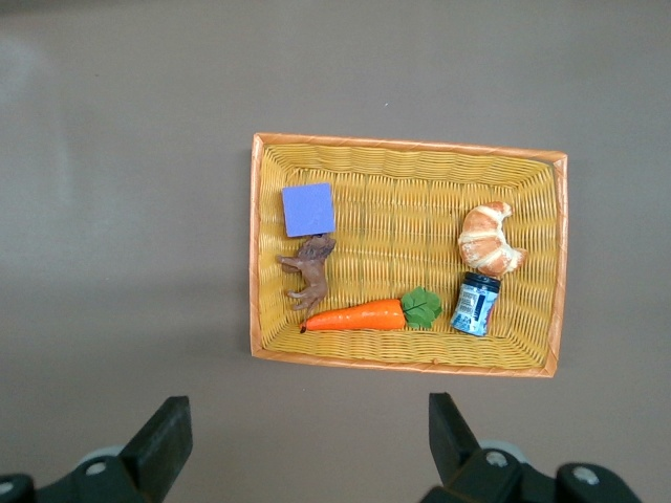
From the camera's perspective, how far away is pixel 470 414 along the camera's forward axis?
0.57 metres

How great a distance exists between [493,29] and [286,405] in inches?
23.49

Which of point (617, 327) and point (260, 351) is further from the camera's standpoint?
point (617, 327)

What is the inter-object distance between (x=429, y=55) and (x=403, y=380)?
1.493 ft

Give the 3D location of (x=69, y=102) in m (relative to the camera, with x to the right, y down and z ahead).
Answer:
(-0.375, -0.211, 0.562)

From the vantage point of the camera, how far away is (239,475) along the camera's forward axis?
58.0 centimetres

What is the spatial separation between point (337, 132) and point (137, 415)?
493mm

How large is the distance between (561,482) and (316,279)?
454mm

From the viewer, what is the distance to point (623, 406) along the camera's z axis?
1.878ft

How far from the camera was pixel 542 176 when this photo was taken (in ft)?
1.70

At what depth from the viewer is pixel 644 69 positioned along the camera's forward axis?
1.810ft

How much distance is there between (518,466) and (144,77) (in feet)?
2.07

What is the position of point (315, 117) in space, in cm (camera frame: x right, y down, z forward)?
(-3.2, -18.7, 55.9)

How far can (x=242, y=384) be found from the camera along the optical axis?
576 millimetres

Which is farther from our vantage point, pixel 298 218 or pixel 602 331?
pixel 602 331

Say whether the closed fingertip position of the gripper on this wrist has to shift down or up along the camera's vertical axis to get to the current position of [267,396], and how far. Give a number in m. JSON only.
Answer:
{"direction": "down", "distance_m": 0.145}

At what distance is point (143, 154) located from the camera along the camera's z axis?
56.4 centimetres

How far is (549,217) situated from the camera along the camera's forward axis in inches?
20.36

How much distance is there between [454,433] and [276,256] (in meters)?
0.44

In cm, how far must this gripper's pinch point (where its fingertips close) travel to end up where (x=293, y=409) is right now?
44.7

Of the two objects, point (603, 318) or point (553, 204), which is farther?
point (603, 318)

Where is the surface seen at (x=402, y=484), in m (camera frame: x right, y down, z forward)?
(0.092, 0.333, 0.579)

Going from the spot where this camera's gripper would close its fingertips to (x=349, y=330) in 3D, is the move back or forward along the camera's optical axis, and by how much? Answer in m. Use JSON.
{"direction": "forward", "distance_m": 0.397}

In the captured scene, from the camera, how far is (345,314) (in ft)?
1.80

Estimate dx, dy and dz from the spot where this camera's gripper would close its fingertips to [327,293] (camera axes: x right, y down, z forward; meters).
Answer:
(-0.004, -0.003, 0.400)
